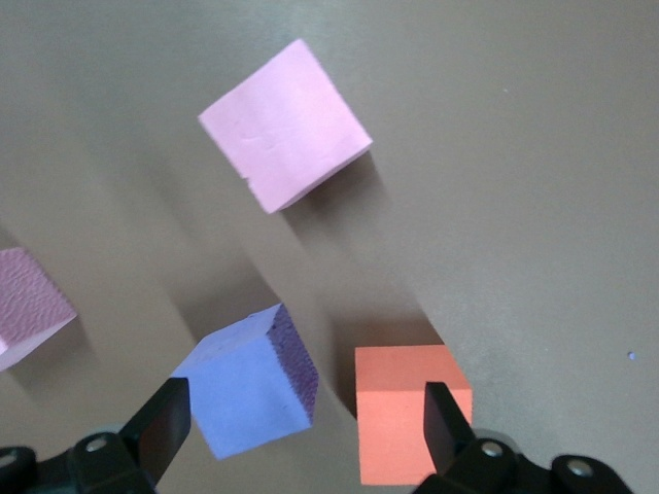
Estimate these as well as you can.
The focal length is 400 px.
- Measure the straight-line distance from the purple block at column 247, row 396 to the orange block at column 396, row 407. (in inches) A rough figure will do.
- It comes to 3 inches.
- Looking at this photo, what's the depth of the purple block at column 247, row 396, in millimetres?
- Somewhere near 222 millimetres.
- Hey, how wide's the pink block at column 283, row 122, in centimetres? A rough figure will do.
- Looks like 6 centimetres.
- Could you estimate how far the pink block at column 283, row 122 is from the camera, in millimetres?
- Maybe 194 millimetres.
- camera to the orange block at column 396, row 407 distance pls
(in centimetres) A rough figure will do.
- 22 centimetres.
